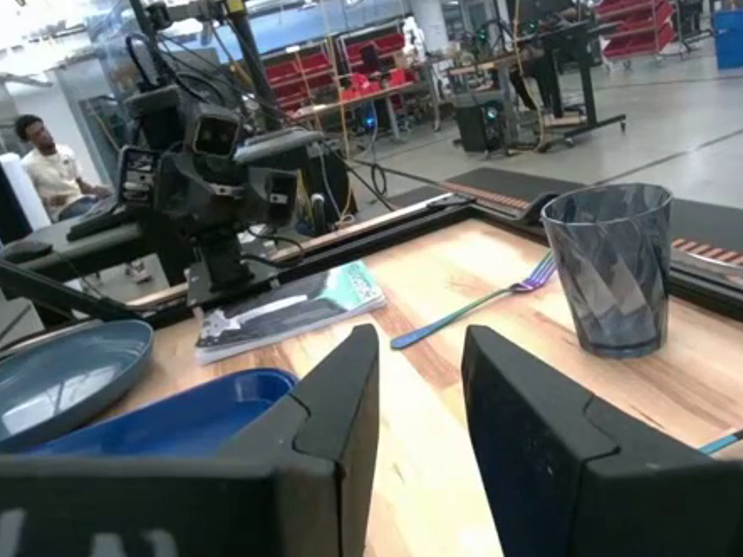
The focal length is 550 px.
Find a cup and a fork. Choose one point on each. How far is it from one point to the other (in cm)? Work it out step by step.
Cup: at (601, 260), depth ≈ 38.1 cm
Fork: at (540, 274), depth ≈ 58.3 cm
Offset across the image ≈ 2.4 cm
Depth offset = 58.3 - 38.1 = 20.2 cm
Distance = √(offset across the image² + depth offset²) = √(2.4² + 20.2²) = 20.3 cm
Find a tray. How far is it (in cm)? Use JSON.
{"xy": [180, 428], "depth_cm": 47.5}
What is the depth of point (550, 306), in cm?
51.7
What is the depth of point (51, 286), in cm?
69.1
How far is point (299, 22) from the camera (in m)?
4.758
